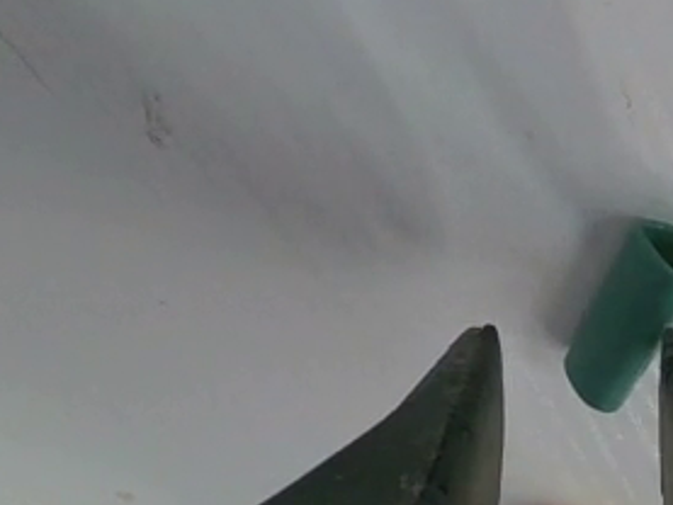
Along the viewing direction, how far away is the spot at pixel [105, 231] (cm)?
15.9 centimetres

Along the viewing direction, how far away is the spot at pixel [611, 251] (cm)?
15.0 centimetres

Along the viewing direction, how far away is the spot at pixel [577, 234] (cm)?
14.9 centimetres

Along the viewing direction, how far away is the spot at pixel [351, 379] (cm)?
17.4 centimetres

